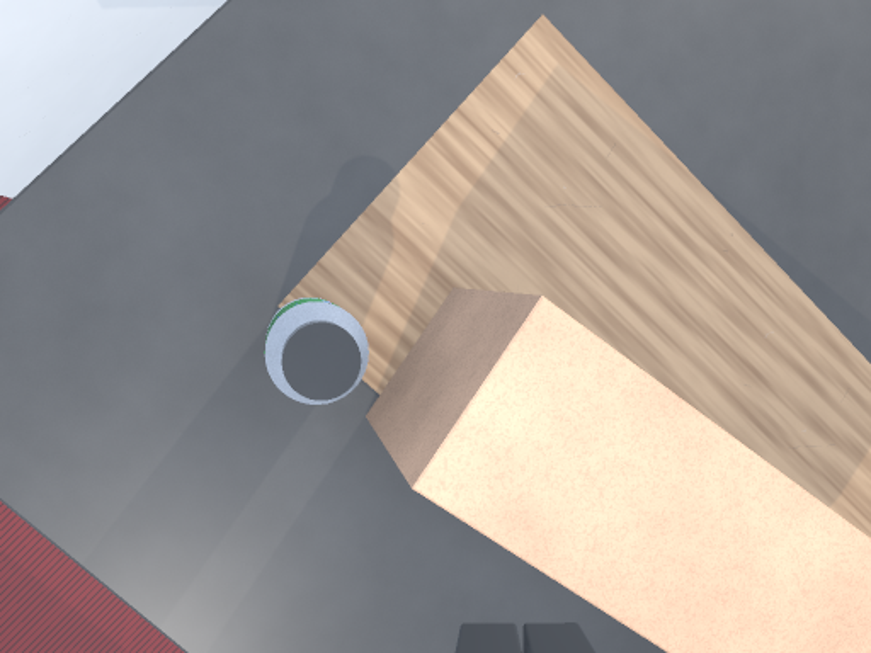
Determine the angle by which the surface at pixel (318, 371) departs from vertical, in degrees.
90

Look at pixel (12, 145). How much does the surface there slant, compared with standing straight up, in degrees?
0

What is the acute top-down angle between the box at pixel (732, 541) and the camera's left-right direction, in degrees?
35

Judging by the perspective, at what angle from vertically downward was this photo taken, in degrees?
13

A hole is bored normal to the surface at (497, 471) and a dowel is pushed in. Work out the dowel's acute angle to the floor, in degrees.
90

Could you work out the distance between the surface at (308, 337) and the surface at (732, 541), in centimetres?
18

